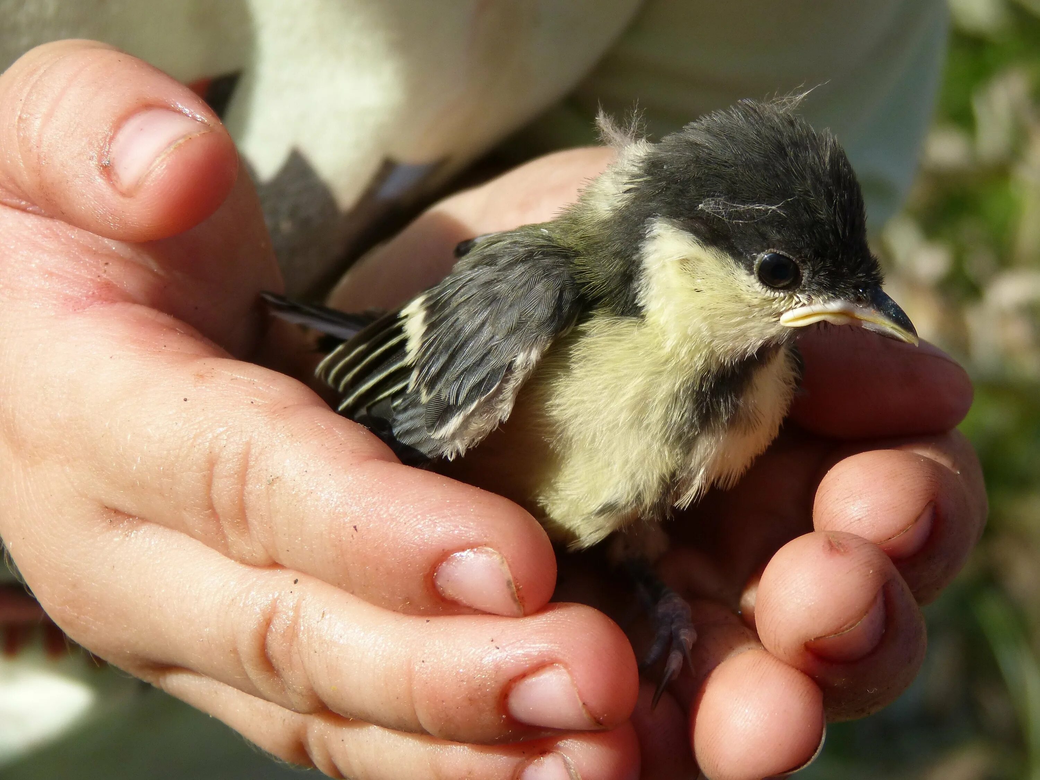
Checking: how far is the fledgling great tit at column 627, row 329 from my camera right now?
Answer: It's about 16.9 centimetres away.
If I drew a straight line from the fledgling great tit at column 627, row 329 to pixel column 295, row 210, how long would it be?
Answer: The distance is about 7.3 centimetres.
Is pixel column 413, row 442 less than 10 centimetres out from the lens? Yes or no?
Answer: no
